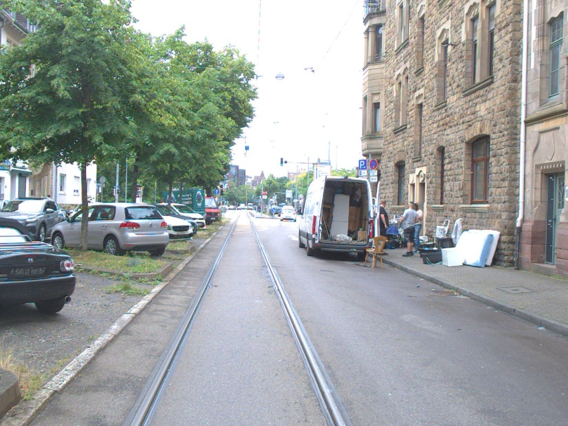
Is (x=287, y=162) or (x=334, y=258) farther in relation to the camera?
(x=287, y=162)

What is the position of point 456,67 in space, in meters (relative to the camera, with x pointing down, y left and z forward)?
(-4.60, -5.70, 22.05)

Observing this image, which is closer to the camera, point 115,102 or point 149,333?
point 149,333

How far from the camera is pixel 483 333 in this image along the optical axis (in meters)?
9.02

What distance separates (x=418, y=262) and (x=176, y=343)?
1344 cm

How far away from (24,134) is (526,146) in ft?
39.9

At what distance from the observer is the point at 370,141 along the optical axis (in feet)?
114

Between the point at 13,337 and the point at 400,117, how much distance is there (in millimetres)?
25498

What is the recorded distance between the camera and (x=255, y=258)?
19905 mm

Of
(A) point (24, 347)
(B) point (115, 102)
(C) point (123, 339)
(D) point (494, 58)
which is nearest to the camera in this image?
(A) point (24, 347)

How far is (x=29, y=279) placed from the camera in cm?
771

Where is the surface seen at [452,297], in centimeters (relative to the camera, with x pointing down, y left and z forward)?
(158, -331, 1316)

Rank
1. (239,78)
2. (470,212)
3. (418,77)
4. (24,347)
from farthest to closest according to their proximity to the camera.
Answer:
(239,78) > (418,77) > (470,212) > (24,347)

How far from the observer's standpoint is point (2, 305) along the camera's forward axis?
7.76 metres

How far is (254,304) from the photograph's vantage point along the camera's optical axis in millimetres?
10743

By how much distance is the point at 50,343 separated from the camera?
6.94 metres

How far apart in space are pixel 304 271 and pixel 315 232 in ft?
15.1

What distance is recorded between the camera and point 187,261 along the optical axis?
17788mm

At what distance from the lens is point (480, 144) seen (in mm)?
21008

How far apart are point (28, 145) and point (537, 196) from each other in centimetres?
1203

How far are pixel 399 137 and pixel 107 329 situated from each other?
80.4 feet

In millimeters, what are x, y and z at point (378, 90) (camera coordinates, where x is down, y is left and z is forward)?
(-6100, -4900, 34522)

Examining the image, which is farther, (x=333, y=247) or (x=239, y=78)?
(x=239, y=78)
